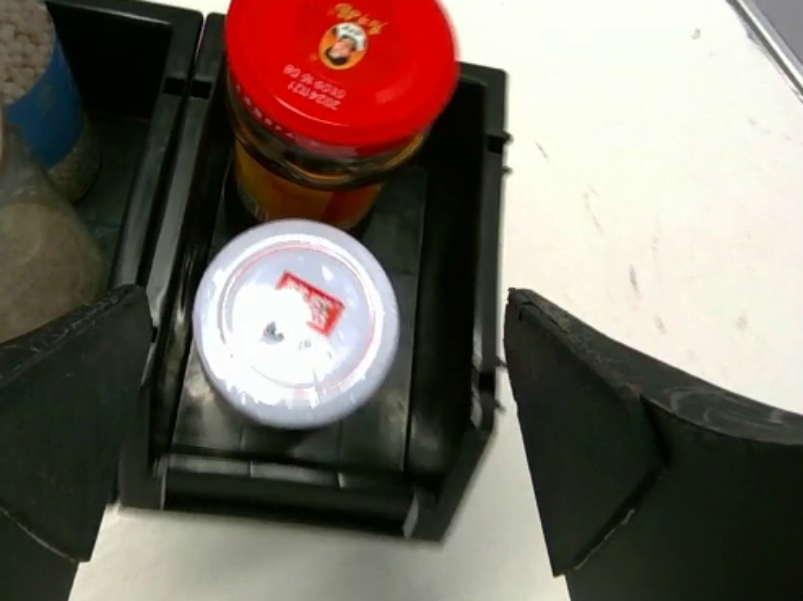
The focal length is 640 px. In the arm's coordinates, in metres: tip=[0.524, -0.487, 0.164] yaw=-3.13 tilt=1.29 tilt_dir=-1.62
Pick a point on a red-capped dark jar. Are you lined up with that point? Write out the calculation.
Red-capped dark jar: at (338, 41)
Spot straight below the gripper: (304, 339)
Error right in the picture ≈ 0.003 m
Error up in the picture ≈ 0.072 m
Picture right, in the arm's axes = (cos(yaw), sin(yaw)) = (cos(-3.13), sin(-3.13)) = (-1.000, -0.012)
Picture up, in the arm's axes = (-sin(yaw), cos(yaw)) = (0.012, -1.000)
Move = error right * picture right + error up * picture up = 0.003 * (-1.000, -0.012) + 0.072 * (0.012, -1.000) = (-0.002, -0.072) m
New position = tip + move = (0.524, -0.487) + (-0.002, -0.072) = (0.522, -0.559) m
Distance to move = sqrt((-0.002)^2 + (-0.072)^2) = 0.072 m
Lined up (within 0.02 m)? 0.072 >= 0.02, so no
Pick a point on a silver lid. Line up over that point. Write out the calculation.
Silver lid: at (296, 312)
Spot straight below the gripper: (304, 339)
Error right in the picture ≈ -0.003 m
Error up in the picture ≈ 0.008 m
Picture right, in the arm's axes = (cos(yaw), sin(yaw)) = (cos(-3.13), sin(-3.13)) = (-1.000, -0.012)
Picture up, in the arm's axes = (-sin(yaw), cos(yaw)) = (0.012, -1.000)
Move = error right * picture right + error up * picture up = -0.003 * (-1.000, -0.012) + 0.008 * (0.012, -1.000) = (0.003, -0.008) m
New position = tip + move = (0.524, -0.487) + (0.003, -0.008) = (0.527, -0.495) m
Distance to move = sqrt(0.003^2 + (-0.008)^2) = 0.009 m
Lined up already (within 0.02 m)? 0.009 < 0.02, so yes
